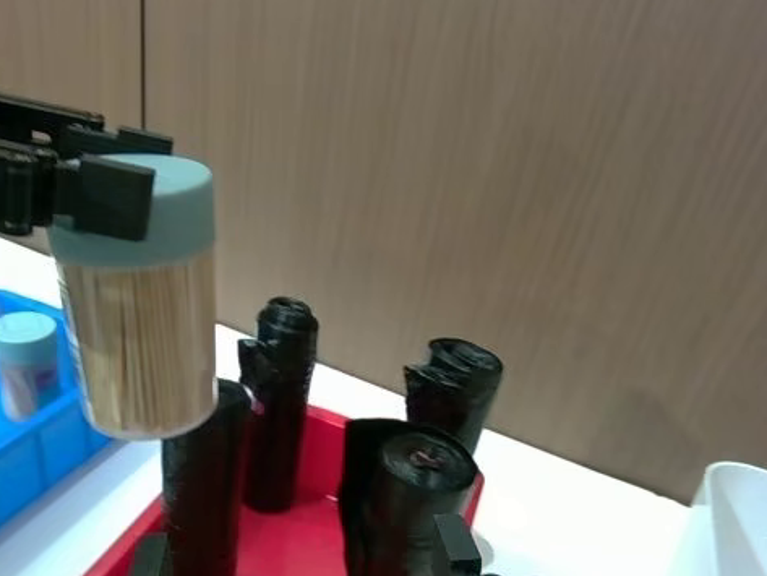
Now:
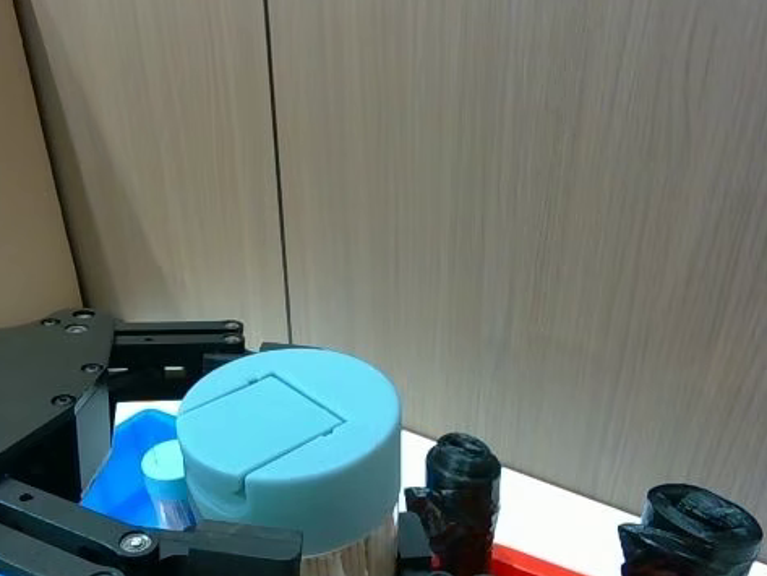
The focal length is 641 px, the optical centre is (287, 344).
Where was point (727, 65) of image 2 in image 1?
[522, 18]
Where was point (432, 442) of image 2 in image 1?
hidden
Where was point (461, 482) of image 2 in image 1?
[286, 334]
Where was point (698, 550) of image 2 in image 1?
[458, 379]
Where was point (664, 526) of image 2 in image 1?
[437, 364]
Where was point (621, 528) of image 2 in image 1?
[407, 368]
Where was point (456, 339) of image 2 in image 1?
[297, 247]
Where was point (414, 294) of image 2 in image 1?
[262, 203]
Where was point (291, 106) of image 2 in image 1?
[160, 8]
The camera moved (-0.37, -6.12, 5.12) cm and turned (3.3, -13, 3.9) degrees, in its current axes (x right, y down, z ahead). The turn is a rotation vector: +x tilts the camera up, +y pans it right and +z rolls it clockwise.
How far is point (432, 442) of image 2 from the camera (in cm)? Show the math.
In image 1: hidden, so can't triangulate
Depth ≈ 63.2 cm
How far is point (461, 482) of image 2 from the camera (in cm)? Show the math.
In image 1: (286, 334)
Lens distortion: small
Corrected for the turn = (286, 334) rotated by (-3.3, 13, -3.9) degrees = (434, 366)
Shift in y = 366 − 482 = -116 px
Pixels from centre = 366 − 344 = 22 px
Depth = (focal length × move down − pixels from centre × move ahead) ÷ shift = (641 × (-6.12) − 22 × 5.12) ÷ (-116) = (-3922.92 − 112.64) ÷ (-116) = -4035.56 ÷ (-116) = 34.8 cm
